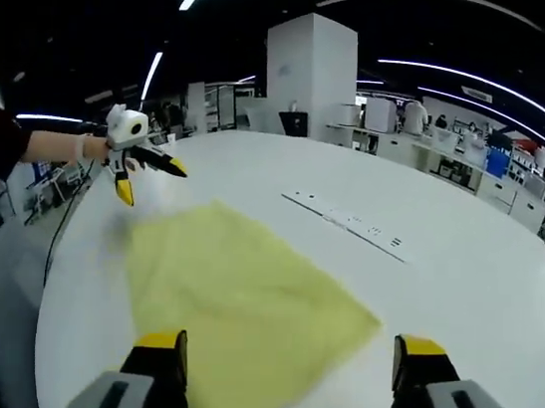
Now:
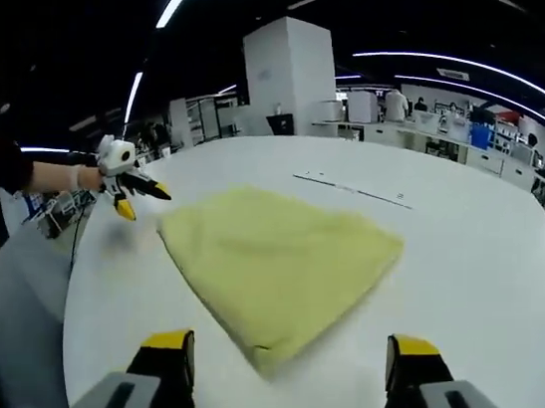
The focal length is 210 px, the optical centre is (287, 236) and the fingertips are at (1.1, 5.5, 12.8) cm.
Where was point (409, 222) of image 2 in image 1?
[397, 281]
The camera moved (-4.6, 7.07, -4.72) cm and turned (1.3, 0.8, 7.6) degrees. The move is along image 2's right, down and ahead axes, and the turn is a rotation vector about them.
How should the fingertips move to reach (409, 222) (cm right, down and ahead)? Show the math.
Match in image 1: (397, 281)
Lens distortion: too large to triangulate
Estimated depth ≈ 28.4 cm
Right of the camera ≈ 18.9 cm
Down from the camera ≈ -2.1 cm
From the fingertips = (right, down, depth) - fingertips = (18.9, -2.1, 28.4) - (1.1, 5.5, 12.8) = (17.8, -7.6, 15.6) cm
Between the fingers? no
